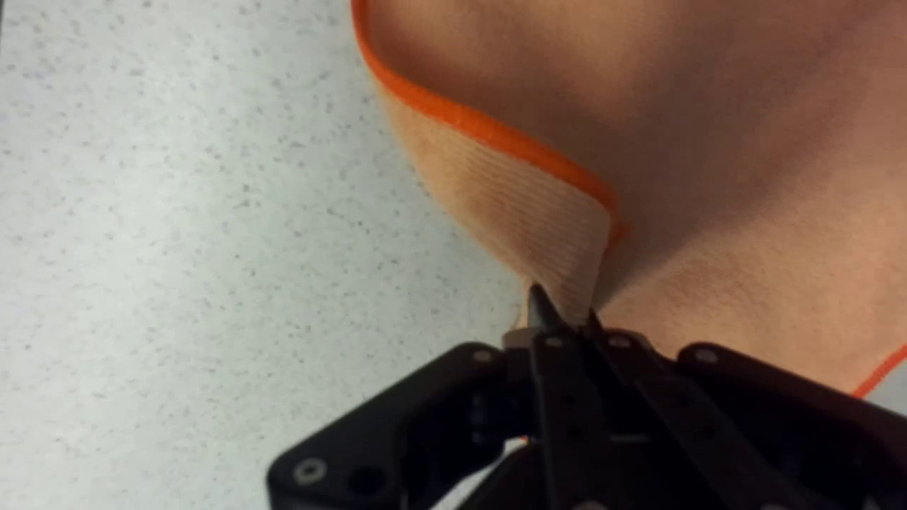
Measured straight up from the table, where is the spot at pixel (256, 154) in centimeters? 0.0
